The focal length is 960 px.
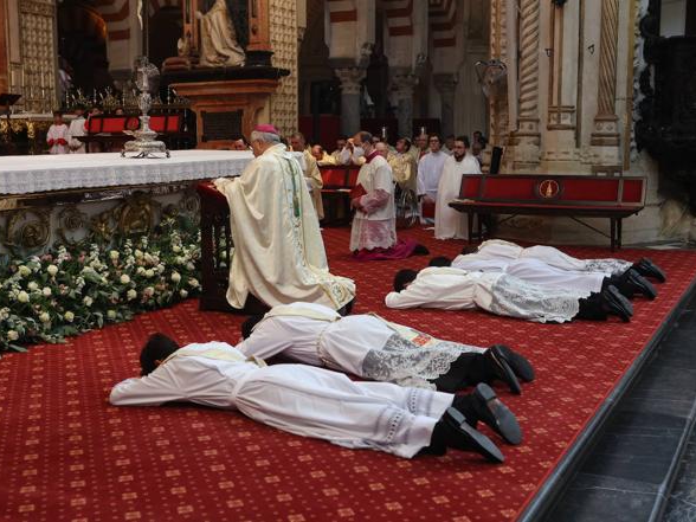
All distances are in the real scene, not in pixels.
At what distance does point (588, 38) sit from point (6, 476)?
9399 millimetres

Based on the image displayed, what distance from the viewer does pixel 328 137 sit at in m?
22.5

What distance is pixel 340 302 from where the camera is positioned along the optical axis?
6.89 m

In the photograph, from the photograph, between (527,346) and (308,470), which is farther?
(527,346)

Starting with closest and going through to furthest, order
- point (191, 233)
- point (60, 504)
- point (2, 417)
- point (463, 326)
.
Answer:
1. point (60, 504)
2. point (2, 417)
3. point (463, 326)
4. point (191, 233)

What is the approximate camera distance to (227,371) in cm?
458

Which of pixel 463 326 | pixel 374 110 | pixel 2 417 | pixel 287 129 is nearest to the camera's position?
pixel 2 417

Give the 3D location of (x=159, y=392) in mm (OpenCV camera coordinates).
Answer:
(-926, 645, 4703)

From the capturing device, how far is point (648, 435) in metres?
4.75

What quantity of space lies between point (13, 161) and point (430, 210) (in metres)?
7.88

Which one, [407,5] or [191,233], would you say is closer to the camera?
[191,233]

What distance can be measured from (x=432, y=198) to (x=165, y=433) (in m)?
10.1

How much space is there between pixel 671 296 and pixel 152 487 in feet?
17.5

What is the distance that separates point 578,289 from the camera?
7274mm

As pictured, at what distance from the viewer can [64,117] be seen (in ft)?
56.7

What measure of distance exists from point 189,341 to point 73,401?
1.41 m

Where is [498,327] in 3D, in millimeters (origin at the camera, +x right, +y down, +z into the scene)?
(1038, 456, 6603)

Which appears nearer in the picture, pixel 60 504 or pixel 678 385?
pixel 60 504

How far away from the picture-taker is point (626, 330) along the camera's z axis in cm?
647

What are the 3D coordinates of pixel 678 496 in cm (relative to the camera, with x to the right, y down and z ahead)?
(142, 101, 413)

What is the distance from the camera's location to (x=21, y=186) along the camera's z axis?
6.25m

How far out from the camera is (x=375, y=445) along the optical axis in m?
4.09

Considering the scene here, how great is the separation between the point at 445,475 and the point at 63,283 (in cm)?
360
